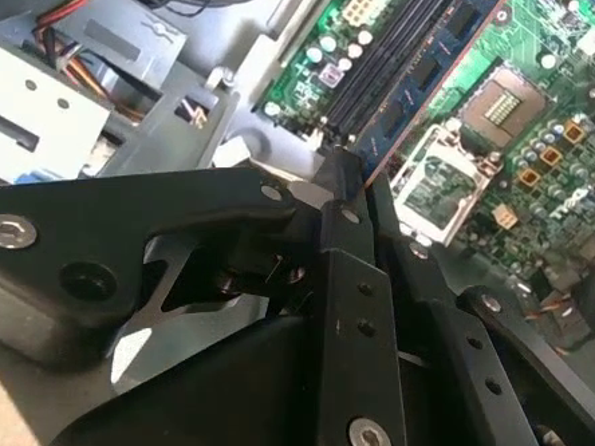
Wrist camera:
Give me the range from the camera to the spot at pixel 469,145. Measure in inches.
12.6 inches.
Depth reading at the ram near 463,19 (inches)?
5.5 inches.
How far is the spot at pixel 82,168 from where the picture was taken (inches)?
7.1 inches.
